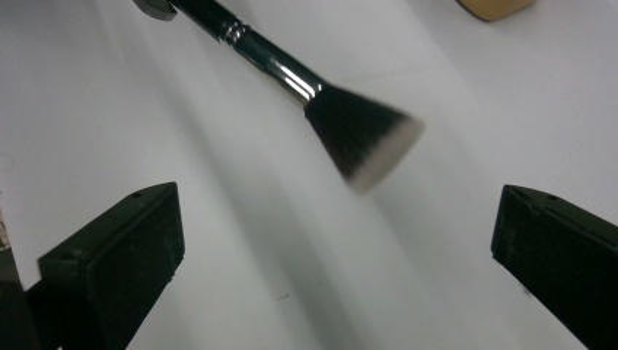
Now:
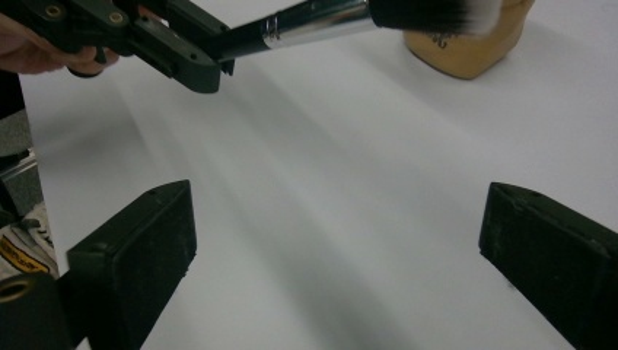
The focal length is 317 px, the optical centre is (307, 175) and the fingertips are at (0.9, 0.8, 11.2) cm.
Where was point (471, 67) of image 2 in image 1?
[493, 9]
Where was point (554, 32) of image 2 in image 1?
out of view
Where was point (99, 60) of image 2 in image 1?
out of view
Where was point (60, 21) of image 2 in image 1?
out of view
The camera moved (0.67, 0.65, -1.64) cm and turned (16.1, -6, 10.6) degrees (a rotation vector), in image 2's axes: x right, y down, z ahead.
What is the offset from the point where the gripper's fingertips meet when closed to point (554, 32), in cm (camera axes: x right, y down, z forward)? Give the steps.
In image 1: out of view, so can't triangulate
Estimated depth ≈ 25.3 cm
Right of the camera ≈ 19.9 cm
Down from the camera ≈ -11.5 cm
Offset = (right, down, depth) - fingertips = (19.9, -11.5, 25.3) - (0.9, 0.8, 11.2) = (19.0, -12.3, 14.1) cm
Would closing now pinch that exact spot? no
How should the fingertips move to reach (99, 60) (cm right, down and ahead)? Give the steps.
In image 1: out of view, so can't triangulate
Estimated depth ≈ 18.0 cm
Right of the camera = (x - centre x) * depth / focal length = (99 - 307) * 18.0 / 317 = -11.8 cm
Down from the camera = (y - centre y) * depth / focal length = (60 - 175) * 18.0 / 317 = -6.5 cm
Offset = (right, down, depth) - fingertips = (-11.8, -6.5, 18.0) - (0.9, 0.8, 11.2) = (-12.7, -7.3, 6.8) cm
Would closing now pinch that exact spot? no
